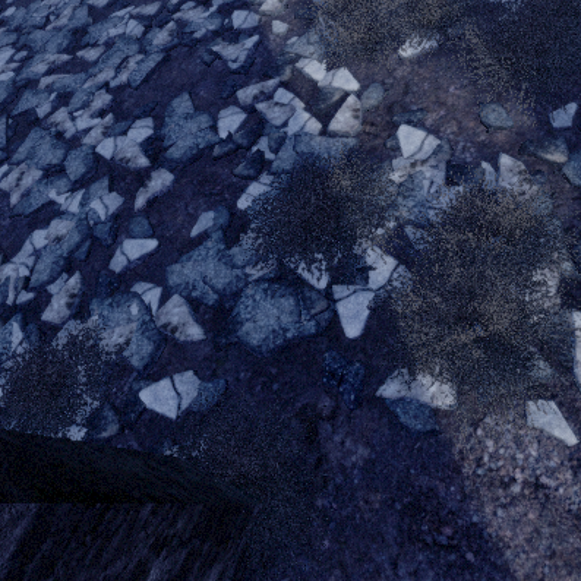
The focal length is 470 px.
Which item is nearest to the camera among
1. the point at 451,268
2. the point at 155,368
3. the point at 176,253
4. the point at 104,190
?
the point at 451,268

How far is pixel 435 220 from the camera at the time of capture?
3.49 meters

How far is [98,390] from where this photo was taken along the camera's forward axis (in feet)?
12.2

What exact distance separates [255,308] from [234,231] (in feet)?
2.81

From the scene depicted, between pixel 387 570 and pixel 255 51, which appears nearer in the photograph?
pixel 387 570

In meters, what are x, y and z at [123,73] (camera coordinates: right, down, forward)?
(-2.12, -2.78, 5.78)

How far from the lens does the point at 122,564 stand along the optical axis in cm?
198

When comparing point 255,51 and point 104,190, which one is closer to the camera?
point 104,190

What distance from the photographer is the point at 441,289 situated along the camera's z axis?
10.1 ft

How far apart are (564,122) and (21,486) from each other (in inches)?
163

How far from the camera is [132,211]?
477cm

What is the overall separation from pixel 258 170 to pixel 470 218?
2.05 metres

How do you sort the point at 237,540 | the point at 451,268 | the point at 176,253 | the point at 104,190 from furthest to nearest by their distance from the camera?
the point at 104,190
the point at 176,253
the point at 451,268
the point at 237,540

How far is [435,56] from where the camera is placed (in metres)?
4.37

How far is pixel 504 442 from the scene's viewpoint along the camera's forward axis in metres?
2.89

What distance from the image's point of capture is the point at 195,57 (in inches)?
221

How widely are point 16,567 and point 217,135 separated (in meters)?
4.03

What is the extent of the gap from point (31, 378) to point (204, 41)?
170 inches

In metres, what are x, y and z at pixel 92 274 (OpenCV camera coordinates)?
(-1.85, -0.19, 4.57)

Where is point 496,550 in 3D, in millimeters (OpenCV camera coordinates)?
(1144, 1405, 2725)

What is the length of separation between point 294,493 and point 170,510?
0.99m

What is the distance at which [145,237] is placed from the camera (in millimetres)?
4500
